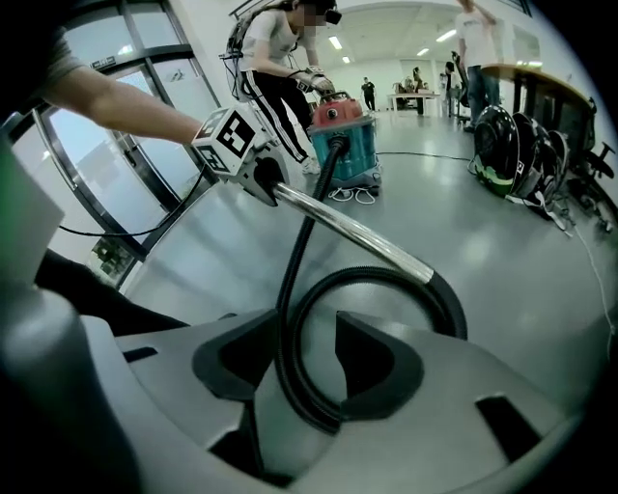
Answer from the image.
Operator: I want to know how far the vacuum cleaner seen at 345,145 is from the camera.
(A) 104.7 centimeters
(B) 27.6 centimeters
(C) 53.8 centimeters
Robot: C
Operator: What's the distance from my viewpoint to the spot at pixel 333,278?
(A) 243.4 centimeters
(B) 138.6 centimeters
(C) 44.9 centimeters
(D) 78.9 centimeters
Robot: C
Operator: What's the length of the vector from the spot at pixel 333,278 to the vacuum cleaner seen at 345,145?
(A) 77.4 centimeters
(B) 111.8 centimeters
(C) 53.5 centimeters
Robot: C
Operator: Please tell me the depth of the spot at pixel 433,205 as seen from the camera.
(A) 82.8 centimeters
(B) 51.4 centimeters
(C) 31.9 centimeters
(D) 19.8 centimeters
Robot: B
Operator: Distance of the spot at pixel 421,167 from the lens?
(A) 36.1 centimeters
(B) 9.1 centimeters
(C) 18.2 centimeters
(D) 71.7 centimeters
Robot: D
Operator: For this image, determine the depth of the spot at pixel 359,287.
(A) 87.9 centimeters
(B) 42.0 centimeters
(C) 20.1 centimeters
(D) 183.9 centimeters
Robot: B
